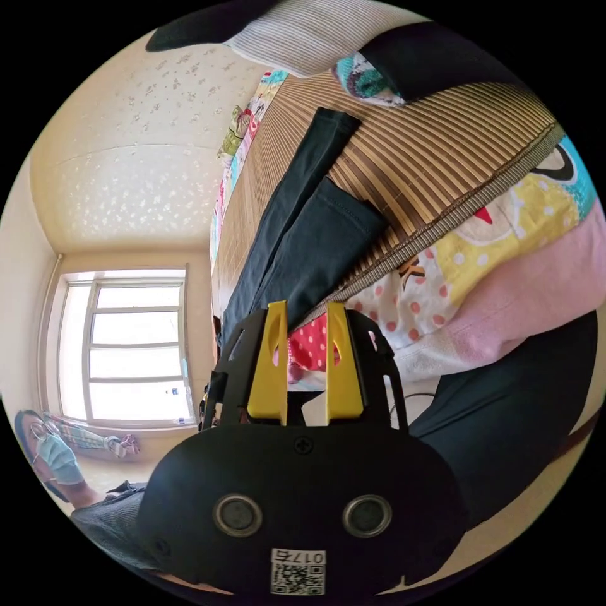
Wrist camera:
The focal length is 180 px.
Operator: Camera-to-spot at pixel (285, 207) range (cm)? Answer in JSON.
Robot: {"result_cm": 25.2}
Operator: Work out whether the spot at pixel (273, 247) or the spot at pixel (341, 269) is the more distant one. Answer in JSON.
Robot: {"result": "spot at pixel (273, 247)"}
Operator: Which one is closer up, the spot at pixel (391, 201) or the spot at pixel (179, 317)? Answer in JSON.
Robot: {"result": "spot at pixel (391, 201)"}
Operator: What's the distance from my viewpoint to the spot at pixel (173, 412) (cm)? Answer in JSON.
Robot: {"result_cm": 134.1}
Operator: How far from the camera would you say the spot at pixel (156, 362) is (cm)? Answer in JSON.
Robot: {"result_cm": 145.8}
